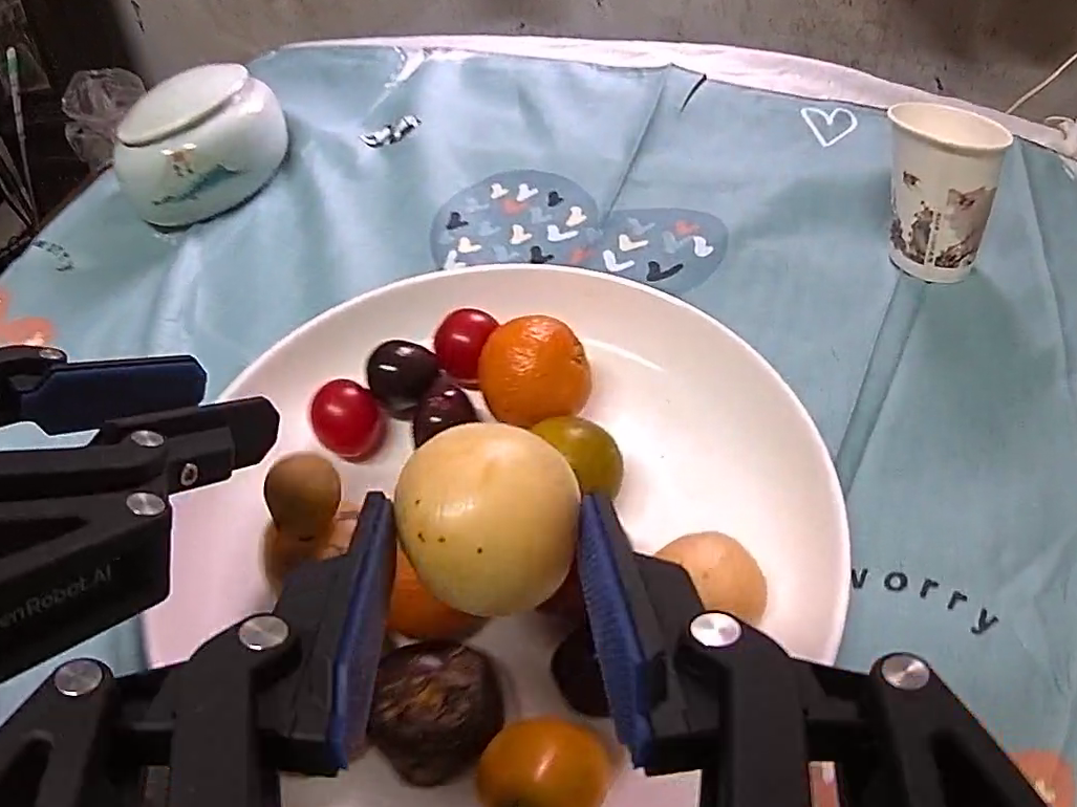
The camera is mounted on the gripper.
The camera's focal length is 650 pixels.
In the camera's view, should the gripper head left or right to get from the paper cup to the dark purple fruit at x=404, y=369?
left
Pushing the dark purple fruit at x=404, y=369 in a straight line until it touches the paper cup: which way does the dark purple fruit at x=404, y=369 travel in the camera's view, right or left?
right
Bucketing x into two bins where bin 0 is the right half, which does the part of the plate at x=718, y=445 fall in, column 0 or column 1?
column 0
